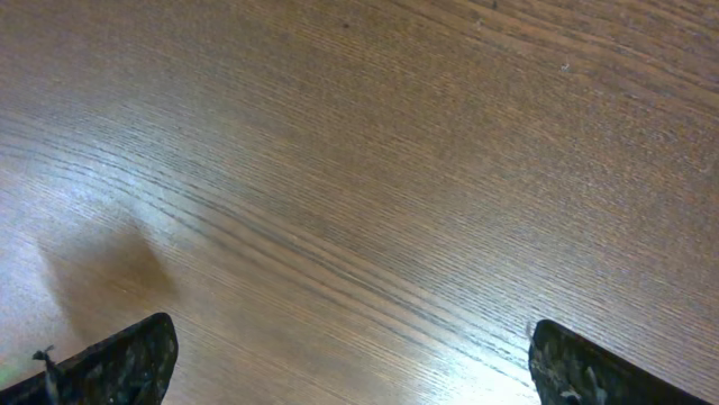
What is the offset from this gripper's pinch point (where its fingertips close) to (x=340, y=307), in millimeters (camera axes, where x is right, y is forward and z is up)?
(-10, 137, -32)

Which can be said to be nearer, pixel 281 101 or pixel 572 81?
pixel 572 81

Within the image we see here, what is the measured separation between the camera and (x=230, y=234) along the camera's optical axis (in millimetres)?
234

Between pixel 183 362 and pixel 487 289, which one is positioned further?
pixel 183 362

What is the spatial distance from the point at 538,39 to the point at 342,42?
0.095m

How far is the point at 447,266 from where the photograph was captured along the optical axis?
0.687ft

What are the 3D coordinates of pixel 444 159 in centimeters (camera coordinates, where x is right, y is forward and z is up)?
(4.7, 19.4, 2.3)

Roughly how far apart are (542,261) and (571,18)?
12.0 centimetres

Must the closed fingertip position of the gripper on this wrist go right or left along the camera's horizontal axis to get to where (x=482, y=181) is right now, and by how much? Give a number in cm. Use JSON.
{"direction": "right", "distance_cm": 6.7}

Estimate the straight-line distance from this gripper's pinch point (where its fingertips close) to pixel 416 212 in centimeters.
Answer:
11.9

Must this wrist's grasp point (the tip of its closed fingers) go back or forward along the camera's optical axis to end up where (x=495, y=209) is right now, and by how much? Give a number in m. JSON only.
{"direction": "forward", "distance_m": 0.100}

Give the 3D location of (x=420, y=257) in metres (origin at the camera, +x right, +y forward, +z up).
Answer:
(0.037, 0.211, -0.032)

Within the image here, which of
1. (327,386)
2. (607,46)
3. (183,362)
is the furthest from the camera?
(183,362)

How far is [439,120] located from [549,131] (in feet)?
0.176

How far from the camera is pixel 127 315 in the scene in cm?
27.3

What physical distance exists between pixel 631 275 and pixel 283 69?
215 mm

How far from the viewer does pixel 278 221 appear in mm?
224

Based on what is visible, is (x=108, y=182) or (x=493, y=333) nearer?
(x=493, y=333)

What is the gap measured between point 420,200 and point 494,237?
0.045 metres

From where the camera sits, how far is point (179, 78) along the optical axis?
0.213m

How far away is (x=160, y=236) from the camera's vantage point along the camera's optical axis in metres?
0.247

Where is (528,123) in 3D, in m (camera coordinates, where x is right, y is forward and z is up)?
(0.086, 0.180, 0.039)

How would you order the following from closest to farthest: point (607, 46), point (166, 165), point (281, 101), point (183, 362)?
point (607, 46) < point (281, 101) < point (166, 165) < point (183, 362)

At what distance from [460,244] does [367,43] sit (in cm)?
11.9

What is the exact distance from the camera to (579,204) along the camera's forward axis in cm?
18.6

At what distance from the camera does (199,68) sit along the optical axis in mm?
208

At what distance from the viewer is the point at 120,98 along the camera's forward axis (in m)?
0.225
